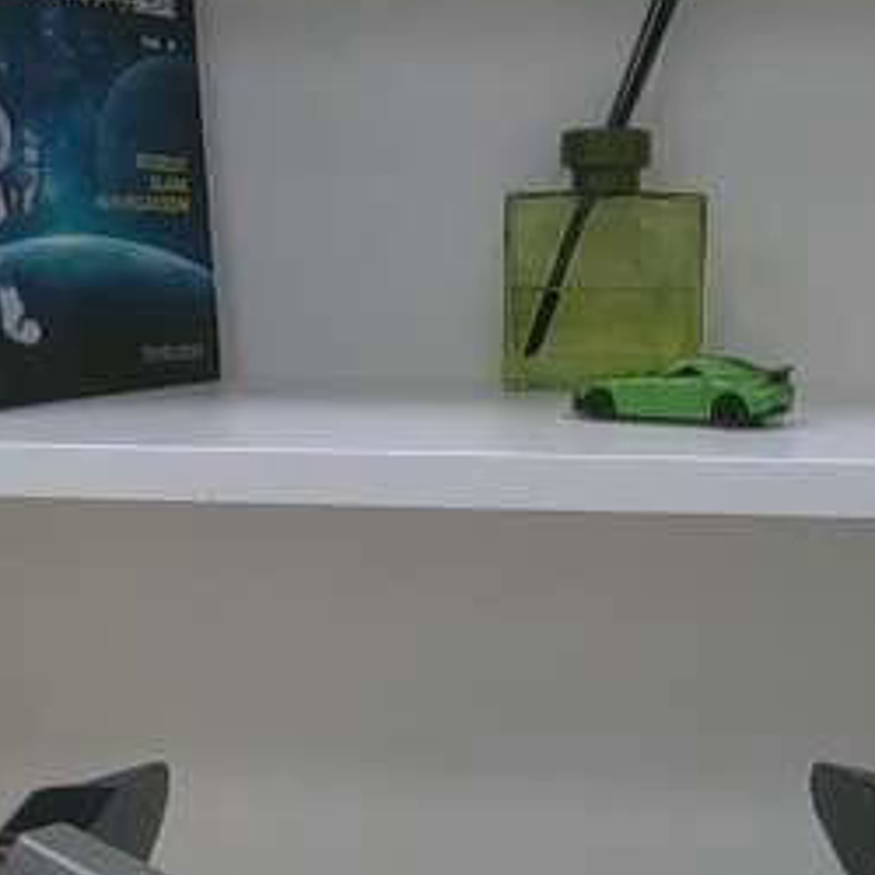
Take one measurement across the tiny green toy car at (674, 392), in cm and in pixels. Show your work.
Actual size: about 7.8 cm
Edges: (575, 392), (792, 392)
Size in the image = 792 - 575 = 217 px
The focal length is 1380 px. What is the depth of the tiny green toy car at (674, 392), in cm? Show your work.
Depth = focal length * actual size / size in the image = 1380 * 7.8 / 217 = 49.6 cm
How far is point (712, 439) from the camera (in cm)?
46.8
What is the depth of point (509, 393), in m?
0.610
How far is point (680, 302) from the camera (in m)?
0.606
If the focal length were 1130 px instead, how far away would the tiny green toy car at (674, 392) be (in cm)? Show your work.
Depth = focal length * actual size / size in the image = 1130 * 7.8 / 217 = 40.6 cm
